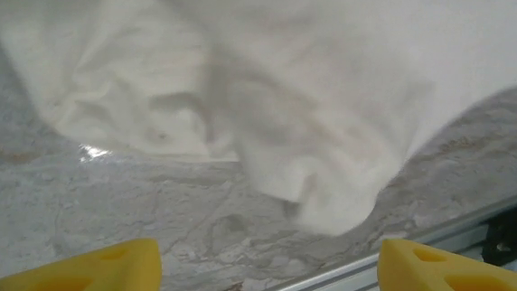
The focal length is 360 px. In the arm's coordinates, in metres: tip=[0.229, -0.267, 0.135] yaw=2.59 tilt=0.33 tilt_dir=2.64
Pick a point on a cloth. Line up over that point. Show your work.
Cloth: pixel (302, 43)
Spot straight below the gripper: (199, 103)
Error right in the picture ≈ 0.059 m
Error up in the picture ≈ 0.029 m
Picture right, in the arm's axes = (cos(yaw), sin(yaw)) = (cos(2.59), sin(2.59)) = (-0.852, 0.524)
Picture up, in the arm's axes = (-sin(yaw), cos(yaw)) = (-0.524, -0.852)
Move = error right * picture right + error up * picture up = 0.059 * (-0.852, 0.524) + 0.029 * (-0.524, -0.852) = (-0.065, 0.006) m
Goal = tip + move = (0.229, -0.267) + (-0.065, 0.006) = (0.164, -0.261) m
Length of the move = sqrt((-0.065)^2 + 0.006^2) = 0.065 m
Already lined up (within 0.02 m)? 0.065 >= 0.02, so no
